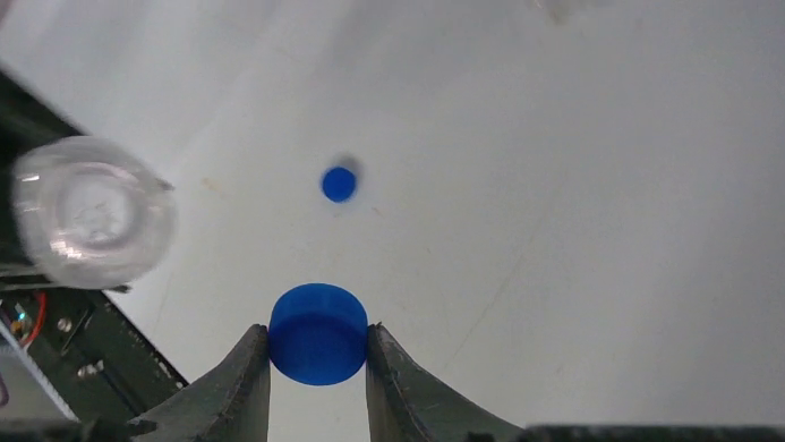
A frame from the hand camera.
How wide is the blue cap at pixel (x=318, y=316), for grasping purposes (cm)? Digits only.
2.7
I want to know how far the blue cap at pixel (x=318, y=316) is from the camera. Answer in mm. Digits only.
130
